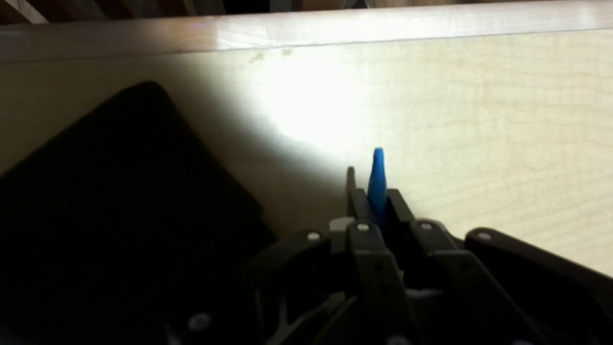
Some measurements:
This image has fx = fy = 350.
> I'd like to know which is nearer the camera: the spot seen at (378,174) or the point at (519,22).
spot seen at (378,174)
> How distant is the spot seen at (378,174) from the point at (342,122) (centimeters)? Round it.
5
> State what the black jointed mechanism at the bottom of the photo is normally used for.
grasping and holding objects
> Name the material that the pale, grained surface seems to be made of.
wood or wood laminate
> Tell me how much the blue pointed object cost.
can't tell from the photo
